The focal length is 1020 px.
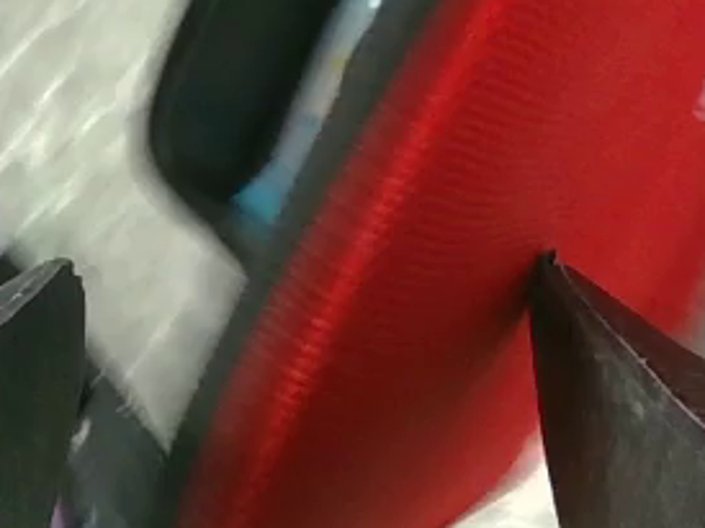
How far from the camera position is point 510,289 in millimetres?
146

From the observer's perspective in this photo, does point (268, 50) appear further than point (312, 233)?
Yes

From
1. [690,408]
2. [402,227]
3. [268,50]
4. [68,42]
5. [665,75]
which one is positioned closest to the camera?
[690,408]

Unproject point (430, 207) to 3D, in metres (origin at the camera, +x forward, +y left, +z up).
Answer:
(0.114, -0.009, 0.006)

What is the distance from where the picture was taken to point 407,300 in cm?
12.0

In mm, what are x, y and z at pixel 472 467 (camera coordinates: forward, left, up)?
(174, -20, -34)

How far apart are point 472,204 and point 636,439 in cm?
3.6

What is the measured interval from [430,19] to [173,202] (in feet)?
1.04

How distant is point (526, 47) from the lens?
11.2 centimetres

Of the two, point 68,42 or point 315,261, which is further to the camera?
point 68,42

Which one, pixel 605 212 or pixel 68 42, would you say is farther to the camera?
pixel 68 42

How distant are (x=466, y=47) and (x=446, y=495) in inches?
3.53

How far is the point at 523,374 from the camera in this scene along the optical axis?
6.73 inches

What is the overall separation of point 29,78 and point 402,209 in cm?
55.6

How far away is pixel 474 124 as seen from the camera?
0.367 feet

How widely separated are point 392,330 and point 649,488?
0.04m

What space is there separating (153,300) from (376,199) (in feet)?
1.44

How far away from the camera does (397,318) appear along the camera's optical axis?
12.1 centimetres

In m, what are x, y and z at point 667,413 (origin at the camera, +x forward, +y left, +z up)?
(0.090, -0.027, -0.013)

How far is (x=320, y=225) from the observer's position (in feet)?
0.35

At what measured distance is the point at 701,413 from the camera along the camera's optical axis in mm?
89

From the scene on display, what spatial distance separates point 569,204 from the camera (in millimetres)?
149

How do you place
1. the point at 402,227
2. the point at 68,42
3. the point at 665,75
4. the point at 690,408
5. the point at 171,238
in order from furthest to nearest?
1. the point at 68,42
2. the point at 171,238
3. the point at 665,75
4. the point at 402,227
5. the point at 690,408
